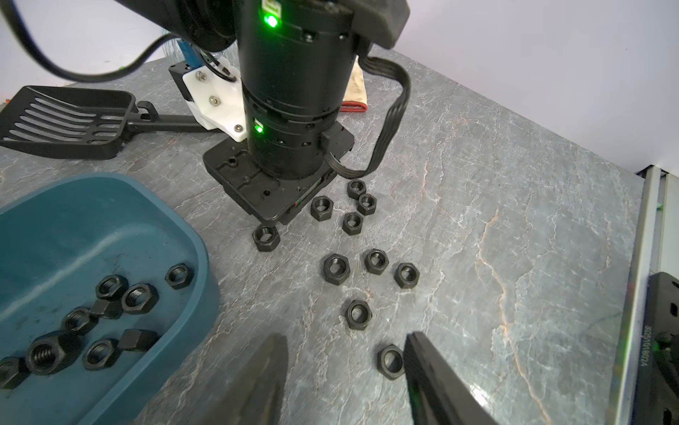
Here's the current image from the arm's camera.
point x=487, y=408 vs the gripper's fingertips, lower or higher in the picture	lower
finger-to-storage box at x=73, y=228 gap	255 millimetres
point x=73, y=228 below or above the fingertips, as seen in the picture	above
